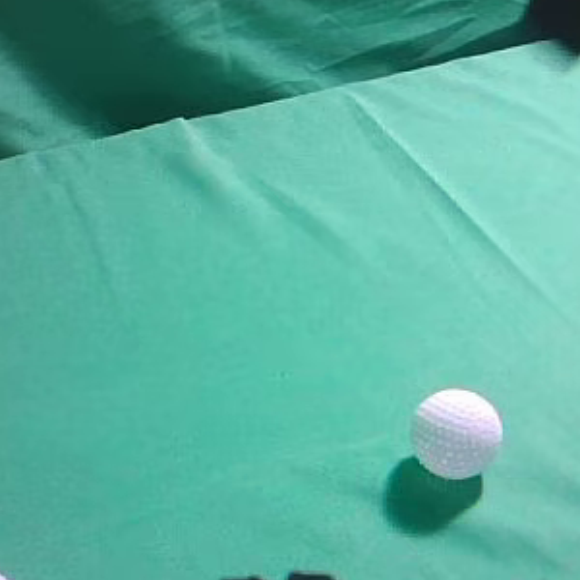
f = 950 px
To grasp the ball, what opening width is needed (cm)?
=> 3.8 cm
